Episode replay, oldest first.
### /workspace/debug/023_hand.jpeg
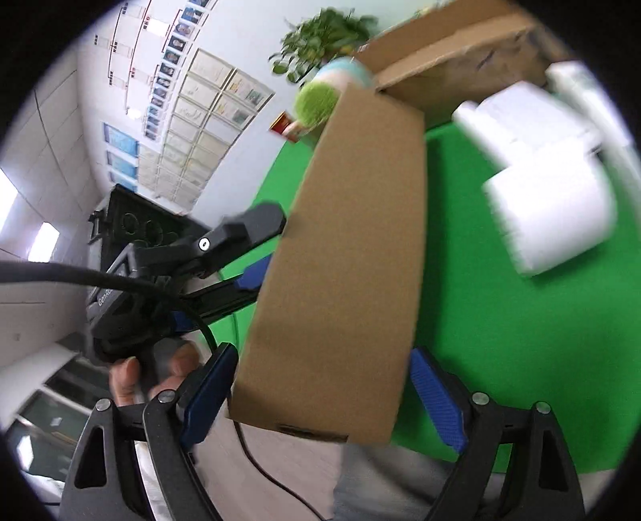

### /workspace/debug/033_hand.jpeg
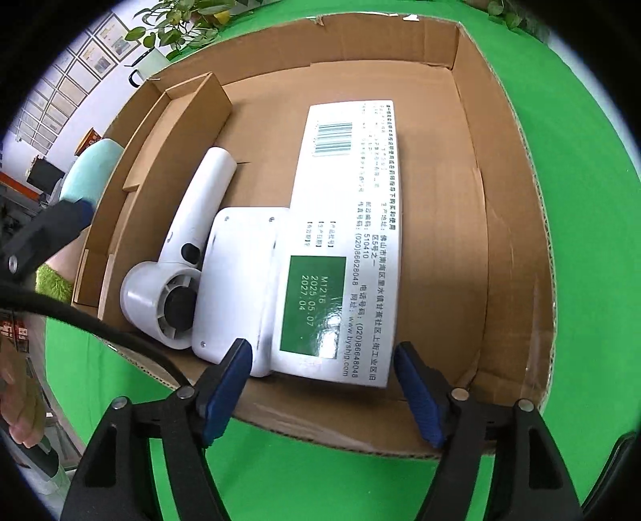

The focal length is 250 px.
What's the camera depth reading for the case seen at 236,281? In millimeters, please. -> 138 mm
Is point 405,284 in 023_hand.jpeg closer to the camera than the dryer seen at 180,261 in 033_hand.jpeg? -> Yes
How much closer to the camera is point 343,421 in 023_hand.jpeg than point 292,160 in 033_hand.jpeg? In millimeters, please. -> 82 mm
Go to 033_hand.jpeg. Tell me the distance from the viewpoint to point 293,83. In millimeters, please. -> 213 mm
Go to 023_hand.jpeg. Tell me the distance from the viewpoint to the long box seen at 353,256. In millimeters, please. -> 122 mm
